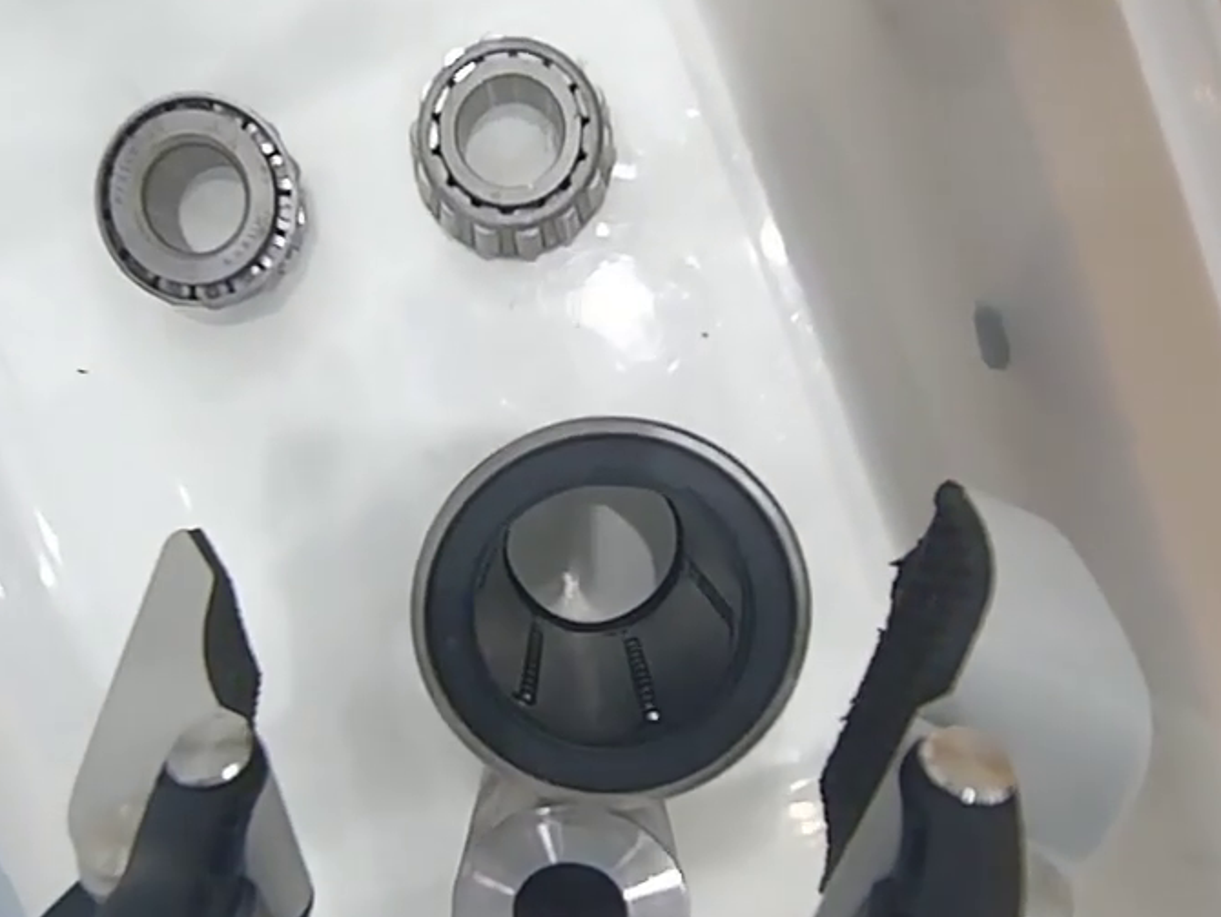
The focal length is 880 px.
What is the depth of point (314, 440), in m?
0.178
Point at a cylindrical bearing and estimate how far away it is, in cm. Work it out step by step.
Position in the image: (511, 201)
Endpoints: (513, 37), (513, 256)
Size in the image = 256 - 37 = 219 px
Actual size ≈ 3.8 cm
Depth = focal length × actual size / size in the image = 880 × 3.8 / 219 = 15.3 cm
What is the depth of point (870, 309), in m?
0.155
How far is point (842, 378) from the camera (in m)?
0.169
